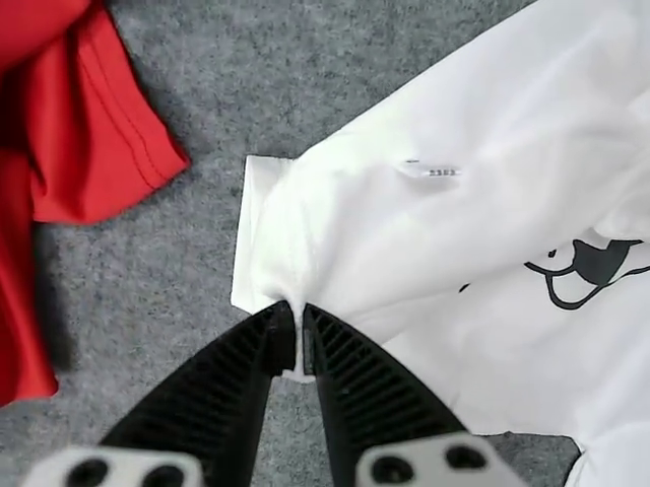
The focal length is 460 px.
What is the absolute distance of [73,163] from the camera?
0.603ft

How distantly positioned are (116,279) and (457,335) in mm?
153

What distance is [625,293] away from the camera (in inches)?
7.89

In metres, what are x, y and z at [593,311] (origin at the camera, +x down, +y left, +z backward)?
(0.032, -0.123, -0.203)

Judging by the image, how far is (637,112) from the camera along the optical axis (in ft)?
0.51

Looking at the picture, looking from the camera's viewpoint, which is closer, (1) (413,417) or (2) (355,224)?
(1) (413,417)

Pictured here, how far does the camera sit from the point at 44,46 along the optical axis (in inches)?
6.74

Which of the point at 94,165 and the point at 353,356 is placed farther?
the point at 94,165

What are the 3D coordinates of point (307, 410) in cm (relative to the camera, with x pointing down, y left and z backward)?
(8.7, 0.3, -23.4)

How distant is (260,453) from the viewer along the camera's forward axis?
0.24 metres

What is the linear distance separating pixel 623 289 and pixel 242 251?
0.546 feet

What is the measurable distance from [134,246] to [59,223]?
0.108 feet

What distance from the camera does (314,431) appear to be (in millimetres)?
238

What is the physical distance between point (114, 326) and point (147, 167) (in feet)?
0.27

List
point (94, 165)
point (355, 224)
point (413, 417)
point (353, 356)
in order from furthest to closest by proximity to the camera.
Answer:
1. point (94, 165)
2. point (355, 224)
3. point (353, 356)
4. point (413, 417)

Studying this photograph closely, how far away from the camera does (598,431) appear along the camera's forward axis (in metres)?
0.22

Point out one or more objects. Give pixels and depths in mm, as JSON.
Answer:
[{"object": "white shirt", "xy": [488, 203], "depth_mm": 153}, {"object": "red shirt", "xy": [71, 113], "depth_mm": 180}]

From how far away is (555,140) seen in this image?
0.486 ft
